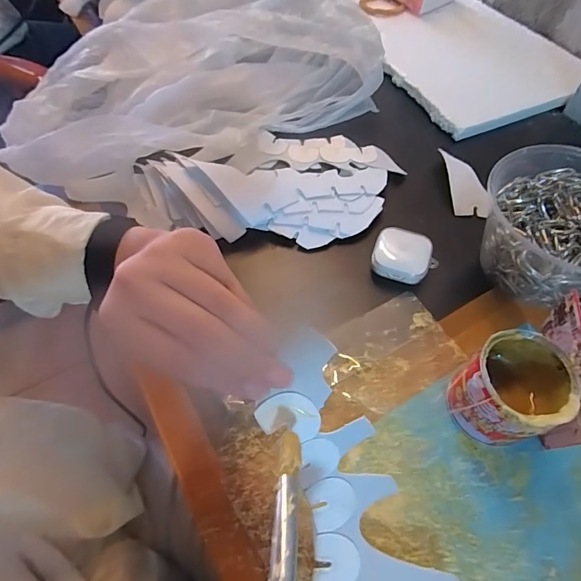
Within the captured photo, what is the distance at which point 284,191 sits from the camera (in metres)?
0.409

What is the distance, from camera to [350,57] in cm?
47.4

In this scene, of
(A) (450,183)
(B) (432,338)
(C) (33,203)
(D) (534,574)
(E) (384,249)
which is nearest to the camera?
(D) (534,574)

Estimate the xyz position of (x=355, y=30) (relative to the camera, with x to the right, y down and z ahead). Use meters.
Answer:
(0.081, -0.315, 0.488)

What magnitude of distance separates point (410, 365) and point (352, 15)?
42.6 centimetres

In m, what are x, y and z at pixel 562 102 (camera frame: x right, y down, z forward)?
(0.369, -0.255, 0.527)

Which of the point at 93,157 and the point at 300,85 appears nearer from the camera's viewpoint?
the point at 93,157

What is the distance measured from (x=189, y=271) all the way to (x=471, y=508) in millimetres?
251

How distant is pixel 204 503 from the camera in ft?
0.932

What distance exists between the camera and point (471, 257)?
416 millimetres

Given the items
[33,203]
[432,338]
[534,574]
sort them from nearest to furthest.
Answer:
1. [534,574]
2. [33,203]
3. [432,338]

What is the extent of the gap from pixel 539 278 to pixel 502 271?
0.113 feet

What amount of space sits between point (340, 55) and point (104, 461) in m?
0.507

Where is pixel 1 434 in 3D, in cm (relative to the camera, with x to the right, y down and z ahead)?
(-21.6, 10.9, 31.8)

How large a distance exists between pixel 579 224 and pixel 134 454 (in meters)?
0.491

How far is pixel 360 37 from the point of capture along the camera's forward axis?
0.487 metres

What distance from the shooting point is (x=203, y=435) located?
1.016 feet

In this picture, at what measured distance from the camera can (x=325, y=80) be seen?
495mm

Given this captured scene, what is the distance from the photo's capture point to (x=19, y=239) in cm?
28.4

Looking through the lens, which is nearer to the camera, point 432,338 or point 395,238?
point 432,338

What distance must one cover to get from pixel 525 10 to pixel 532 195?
0.464 m

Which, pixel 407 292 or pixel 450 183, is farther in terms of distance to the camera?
pixel 450 183

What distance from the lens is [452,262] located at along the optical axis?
415 mm
